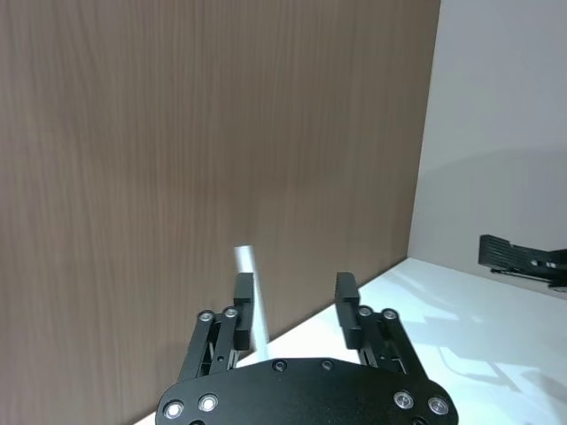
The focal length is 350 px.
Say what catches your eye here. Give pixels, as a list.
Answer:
- thin white-translucent plastic straw (258,309)

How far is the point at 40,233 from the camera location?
234mm

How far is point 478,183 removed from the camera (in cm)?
72.3

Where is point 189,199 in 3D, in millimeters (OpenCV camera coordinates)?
(-88, -16, 323)

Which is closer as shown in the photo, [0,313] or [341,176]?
[0,313]

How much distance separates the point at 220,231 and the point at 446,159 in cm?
59.7

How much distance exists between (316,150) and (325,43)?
0.135m

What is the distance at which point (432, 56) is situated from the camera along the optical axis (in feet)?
2.405

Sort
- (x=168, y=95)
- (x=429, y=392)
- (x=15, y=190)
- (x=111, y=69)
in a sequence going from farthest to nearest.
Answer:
(x=168, y=95), (x=111, y=69), (x=15, y=190), (x=429, y=392)

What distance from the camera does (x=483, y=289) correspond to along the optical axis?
0.694 meters

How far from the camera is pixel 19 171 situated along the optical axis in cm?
21.8

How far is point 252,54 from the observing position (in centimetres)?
35.4

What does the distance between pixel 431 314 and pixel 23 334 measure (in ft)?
1.825

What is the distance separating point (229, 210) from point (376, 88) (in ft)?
1.163

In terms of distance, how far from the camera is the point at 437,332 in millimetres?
532

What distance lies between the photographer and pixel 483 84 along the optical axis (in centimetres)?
68.5

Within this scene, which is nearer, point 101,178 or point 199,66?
point 101,178

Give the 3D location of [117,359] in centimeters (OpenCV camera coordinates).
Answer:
(-14.4, 12.3, 30.0)
